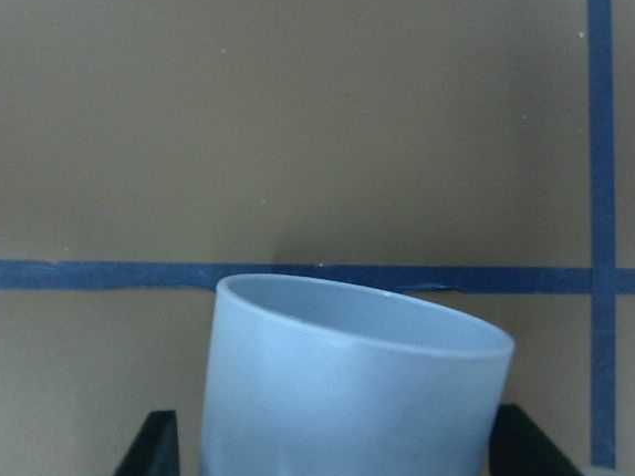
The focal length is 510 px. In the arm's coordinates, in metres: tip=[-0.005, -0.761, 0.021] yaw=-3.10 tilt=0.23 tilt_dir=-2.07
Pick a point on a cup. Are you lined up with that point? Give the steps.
Cup: pixel (356, 410)
Spot straight below the gripper: (330, 419)
Offset right in the picture ≈ -0.002 m
Offset up in the picture ≈ 0.015 m
Picture right, in the arm's axes = (cos(yaw), sin(yaw)) = (cos(-3.10), sin(-3.10)) = (-0.999, -0.042)
Picture up, in the arm's axes = (-sin(yaw), cos(yaw)) = (0.042, -0.999)
Move = offset right · picture right + offset up · picture up = -0.002 · (-0.999, -0.042) + 0.015 · (0.042, -0.999) = (0.003, -0.015) m
Target = tip + move = (-0.005, -0.761) + (0.003, -0.015) = (-0.002, -0.776) m
Distance to move = √(0.003² + (-0.015)²) = 0.015 m
Lined up (within 0.02 m)? 0.015 < 0.02, so yes
